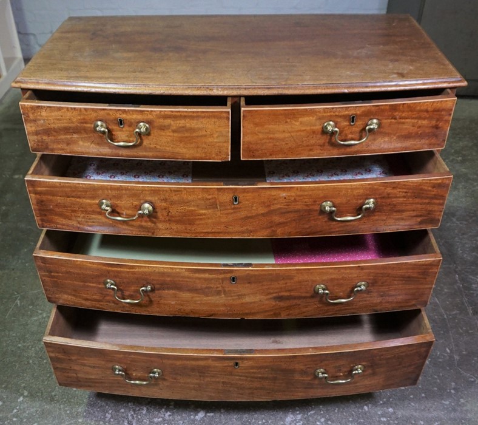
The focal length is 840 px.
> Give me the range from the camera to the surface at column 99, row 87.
187 centimeters
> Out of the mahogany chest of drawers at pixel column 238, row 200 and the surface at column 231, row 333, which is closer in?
the mahogany chest of drawers at pixel column 238, row 200
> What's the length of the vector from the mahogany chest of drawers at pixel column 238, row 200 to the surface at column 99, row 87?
40 centimeters
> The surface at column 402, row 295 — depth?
208 centimeters
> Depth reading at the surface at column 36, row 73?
191 centimeters
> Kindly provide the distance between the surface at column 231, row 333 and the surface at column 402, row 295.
46 centimeters
